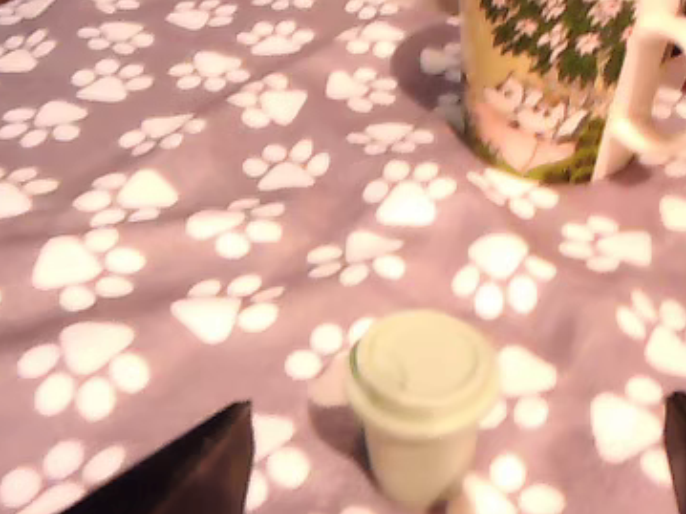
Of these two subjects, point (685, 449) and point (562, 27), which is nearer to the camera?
point (685, 449)

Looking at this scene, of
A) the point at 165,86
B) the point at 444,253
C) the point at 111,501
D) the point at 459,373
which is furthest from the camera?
the point at 165,86

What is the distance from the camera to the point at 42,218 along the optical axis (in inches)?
12.00

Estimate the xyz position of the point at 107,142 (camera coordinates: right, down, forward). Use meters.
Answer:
(-0.090, -0.044, 0.342)

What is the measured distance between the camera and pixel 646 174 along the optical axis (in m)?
0.316

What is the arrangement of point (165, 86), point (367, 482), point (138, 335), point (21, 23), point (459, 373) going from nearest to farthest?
point (459, 373) → point (367, 482) → point (138, 335) → point (165, 86) → point (21, 23)

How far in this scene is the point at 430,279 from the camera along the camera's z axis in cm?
27.3

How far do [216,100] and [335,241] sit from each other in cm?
10.6

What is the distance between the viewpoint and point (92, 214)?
12.06 inches

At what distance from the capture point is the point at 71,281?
0.278 meters

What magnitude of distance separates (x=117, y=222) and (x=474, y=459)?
5.88 inches

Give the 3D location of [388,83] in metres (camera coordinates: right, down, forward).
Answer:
(0.020, -0.076, 0.371)

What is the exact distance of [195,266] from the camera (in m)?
0.284

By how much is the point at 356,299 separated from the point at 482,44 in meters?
0.102

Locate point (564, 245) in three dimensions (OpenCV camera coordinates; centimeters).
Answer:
(7.5, -0.4, 28.7)

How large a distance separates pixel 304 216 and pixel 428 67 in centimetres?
11.8

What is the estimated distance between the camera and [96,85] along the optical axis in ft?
1.228

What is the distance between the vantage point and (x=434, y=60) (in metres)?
0.385

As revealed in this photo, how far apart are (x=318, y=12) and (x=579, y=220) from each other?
0.629 ft

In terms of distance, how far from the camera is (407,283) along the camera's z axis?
27.1cm

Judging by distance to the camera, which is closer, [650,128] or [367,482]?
[367,482]

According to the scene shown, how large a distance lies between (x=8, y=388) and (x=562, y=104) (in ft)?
0.634
